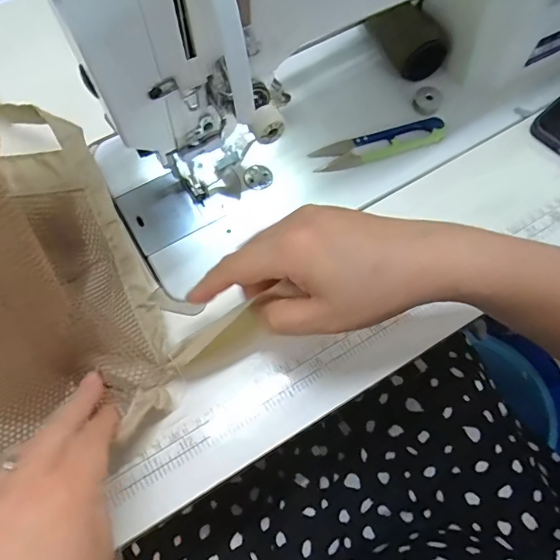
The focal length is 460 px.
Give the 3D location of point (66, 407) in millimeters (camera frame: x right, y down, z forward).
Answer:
(-120, 72, 257)

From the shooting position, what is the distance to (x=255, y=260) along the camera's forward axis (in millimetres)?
260

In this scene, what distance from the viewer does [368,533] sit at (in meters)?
0.442

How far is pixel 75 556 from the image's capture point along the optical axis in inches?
8.02

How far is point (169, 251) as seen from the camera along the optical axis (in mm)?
367

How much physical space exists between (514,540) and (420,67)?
43.8 cm

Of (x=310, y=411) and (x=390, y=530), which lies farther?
(x=390, y=530)

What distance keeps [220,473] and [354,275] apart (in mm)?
165

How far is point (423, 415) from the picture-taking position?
47.0 cm

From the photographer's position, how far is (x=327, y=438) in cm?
48.5

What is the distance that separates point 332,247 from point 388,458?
1.048 feet

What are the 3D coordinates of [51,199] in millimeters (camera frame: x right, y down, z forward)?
(-174, -62, 349)

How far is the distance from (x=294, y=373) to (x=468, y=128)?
10.48 inches

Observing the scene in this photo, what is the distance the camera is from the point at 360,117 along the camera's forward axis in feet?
1.432

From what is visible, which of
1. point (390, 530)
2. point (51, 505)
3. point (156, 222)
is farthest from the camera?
point (390, 530)

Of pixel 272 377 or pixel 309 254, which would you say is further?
pixel 272 377

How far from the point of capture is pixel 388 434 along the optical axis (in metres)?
0.478

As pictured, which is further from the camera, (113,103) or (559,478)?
(559,478)

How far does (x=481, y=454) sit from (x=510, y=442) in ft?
0.122

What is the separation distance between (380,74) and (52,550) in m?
0.419

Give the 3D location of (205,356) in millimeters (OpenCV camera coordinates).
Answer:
(-53, 54, 325)

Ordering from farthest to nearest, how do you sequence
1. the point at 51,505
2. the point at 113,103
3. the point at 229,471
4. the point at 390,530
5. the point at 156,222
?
the point at 390,530, the point at 156,222, the point at 229,471, the point at 113,103, the point at 51,505

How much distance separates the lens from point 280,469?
1.622 ft
